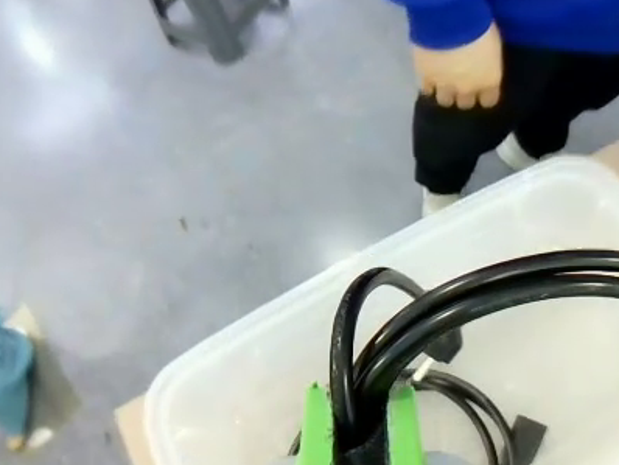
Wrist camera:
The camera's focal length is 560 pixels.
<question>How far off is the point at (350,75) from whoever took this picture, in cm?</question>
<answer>Close to 160.6 centimeters.</answer>
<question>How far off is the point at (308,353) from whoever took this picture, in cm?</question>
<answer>Close to 39.6 centimeters.</answer>
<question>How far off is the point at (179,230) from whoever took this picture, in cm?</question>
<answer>Close to 155.2 centimeters.</answer>
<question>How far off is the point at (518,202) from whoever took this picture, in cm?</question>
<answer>Close to 33.7 centimeters.</answer>
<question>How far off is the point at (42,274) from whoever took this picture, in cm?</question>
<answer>Close to 162.7 centimeters.</answer>
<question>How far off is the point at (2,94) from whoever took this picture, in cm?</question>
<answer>Close to 199.9 centimeters.</answer>
